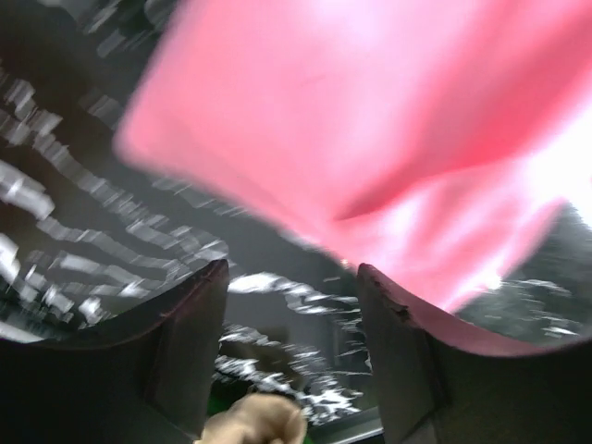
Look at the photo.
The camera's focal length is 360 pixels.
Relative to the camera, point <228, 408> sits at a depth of 28.1 cm.
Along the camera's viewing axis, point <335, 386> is 27.8 cm out.
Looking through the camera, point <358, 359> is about 25.2 cm away.
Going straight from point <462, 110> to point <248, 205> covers 9.5 cm.
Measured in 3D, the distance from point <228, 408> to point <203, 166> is 21.2 cm.
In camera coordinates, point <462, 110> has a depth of 13.1 cm.
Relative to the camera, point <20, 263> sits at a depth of 19.2 cm.
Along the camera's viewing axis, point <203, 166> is 15.2 cm out.
